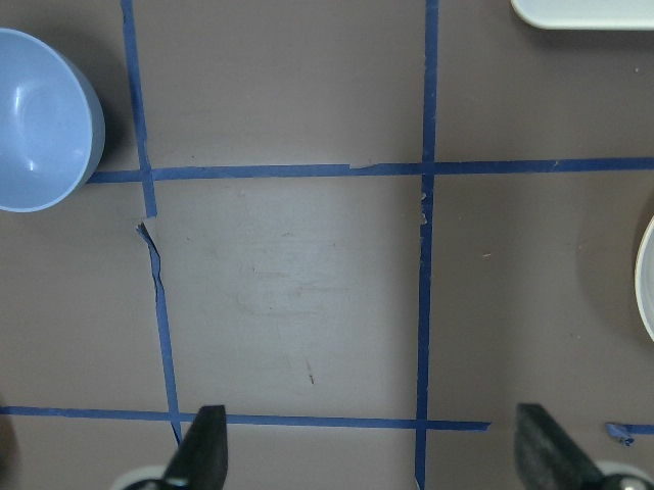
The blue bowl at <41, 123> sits 38.5 centimeters from the gripper's fingertips.
